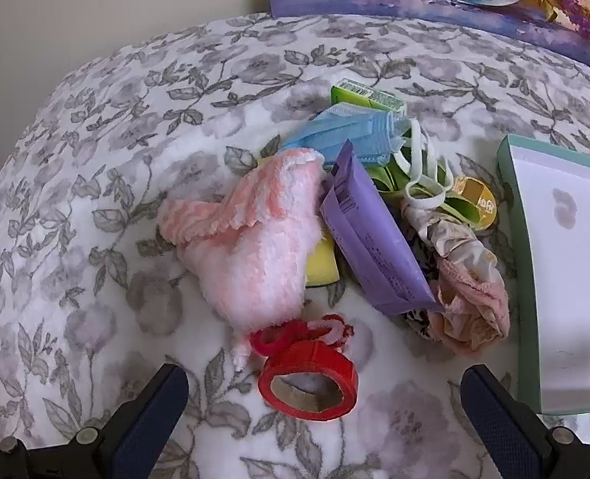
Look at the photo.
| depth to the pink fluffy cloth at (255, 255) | 17cm |
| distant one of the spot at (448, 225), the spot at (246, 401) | The spot at (246, 401) |
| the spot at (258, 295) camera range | 17cm |
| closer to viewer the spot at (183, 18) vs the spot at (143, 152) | The spot at (143, 152) |
